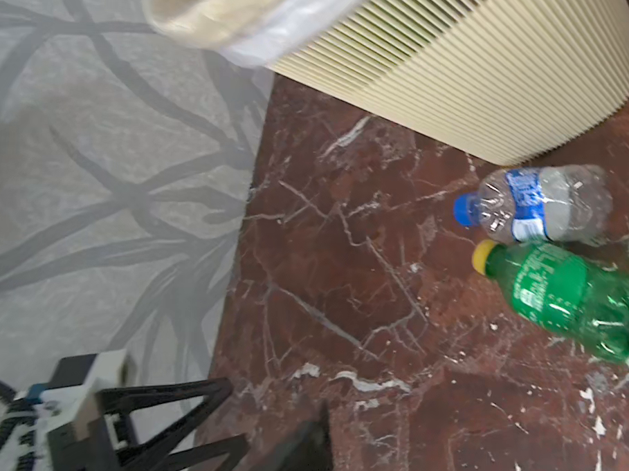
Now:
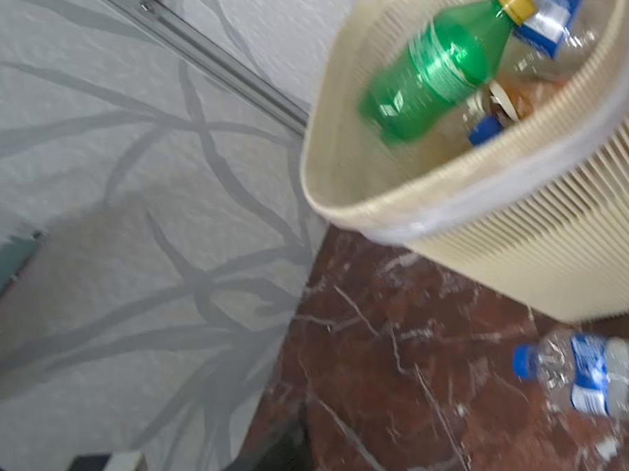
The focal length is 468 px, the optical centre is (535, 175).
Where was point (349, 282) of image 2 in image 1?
[293, 174]
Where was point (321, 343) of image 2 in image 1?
[274, 237]
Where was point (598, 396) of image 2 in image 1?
[537, 223]
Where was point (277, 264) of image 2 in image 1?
[217, 171]
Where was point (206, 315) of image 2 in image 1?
[149, 227]
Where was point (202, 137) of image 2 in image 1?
[94, 40]
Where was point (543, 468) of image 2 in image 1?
[495, 301]
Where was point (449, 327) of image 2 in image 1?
[394, 195]
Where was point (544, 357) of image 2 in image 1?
[484, 200]
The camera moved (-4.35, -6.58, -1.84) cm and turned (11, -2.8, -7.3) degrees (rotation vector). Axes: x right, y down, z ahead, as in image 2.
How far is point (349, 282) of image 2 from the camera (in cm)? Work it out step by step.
Same point in image 1: (293, 174)
Lens distortion: small, but non-square pixels can throw off triangulation
Estimated depth: about 70.9 cm
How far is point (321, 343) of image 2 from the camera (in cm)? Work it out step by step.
Same point in image 1: (274, 237)
Lens distortion: small, but non-square pixels can throw off triangulation
Estimated depth: about 67.9 cm
